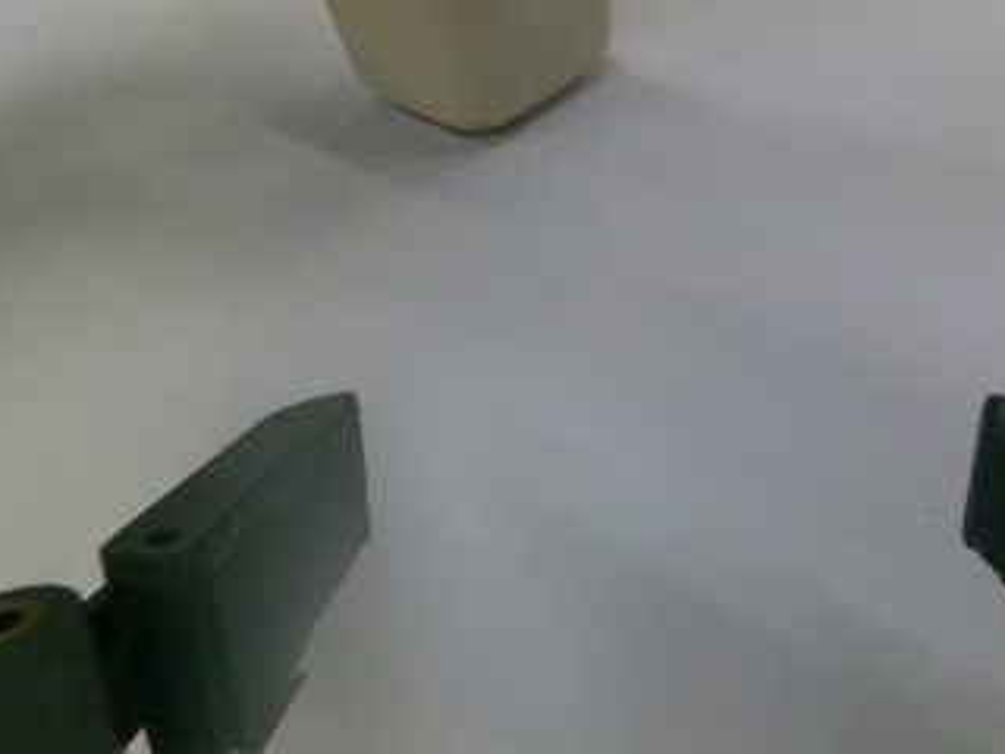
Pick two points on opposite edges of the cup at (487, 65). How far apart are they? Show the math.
Physical size ≈ 9.0 cm
Endpoints: (353, 65), (601, 65)
Size in pixels = 601 - 353 = 248 px
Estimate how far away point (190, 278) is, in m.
0.21
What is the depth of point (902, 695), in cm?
11.6
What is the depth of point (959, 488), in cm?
13.9
